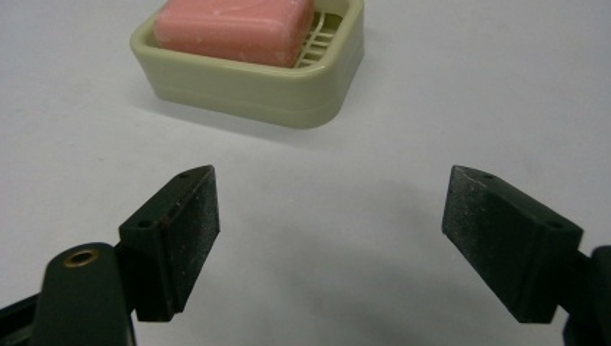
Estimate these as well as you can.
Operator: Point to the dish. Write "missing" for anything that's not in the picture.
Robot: (x=252, y=87)
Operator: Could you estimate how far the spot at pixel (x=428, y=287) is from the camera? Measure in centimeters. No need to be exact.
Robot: 12 cm
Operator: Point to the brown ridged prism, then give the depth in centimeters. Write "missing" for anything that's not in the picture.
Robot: missing
